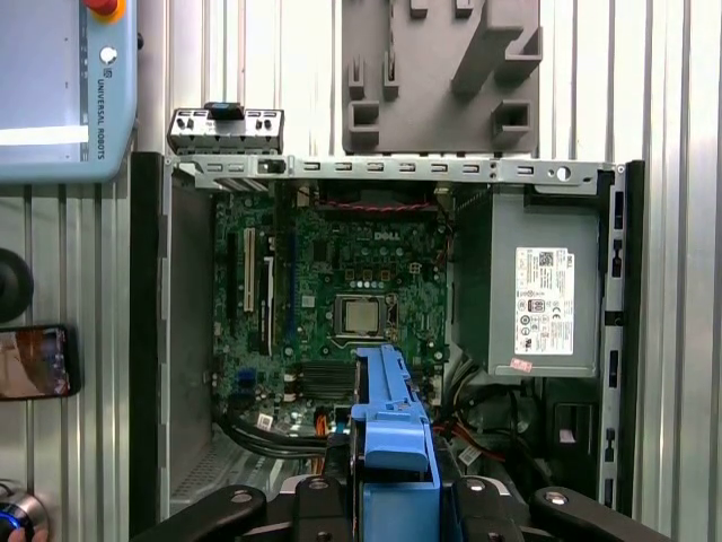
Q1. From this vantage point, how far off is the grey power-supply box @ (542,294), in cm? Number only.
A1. 32

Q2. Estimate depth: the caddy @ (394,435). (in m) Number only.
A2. 0.12

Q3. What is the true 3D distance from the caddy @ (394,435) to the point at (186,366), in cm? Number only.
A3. 30

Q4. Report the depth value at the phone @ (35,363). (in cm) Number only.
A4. 48

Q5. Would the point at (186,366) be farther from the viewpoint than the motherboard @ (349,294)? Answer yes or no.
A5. No.

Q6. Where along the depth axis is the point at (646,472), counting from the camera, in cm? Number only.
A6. 48

